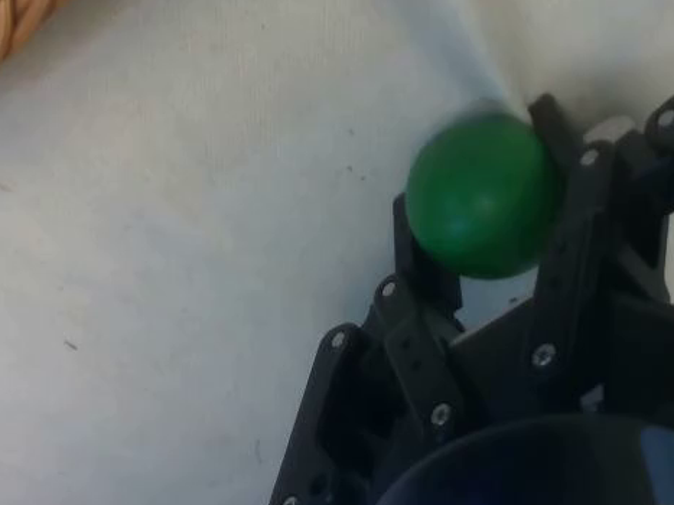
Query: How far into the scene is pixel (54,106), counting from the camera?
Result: 0.25 metres
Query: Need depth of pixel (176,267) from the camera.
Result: 0.29 metres
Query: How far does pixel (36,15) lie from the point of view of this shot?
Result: 0.16 metres
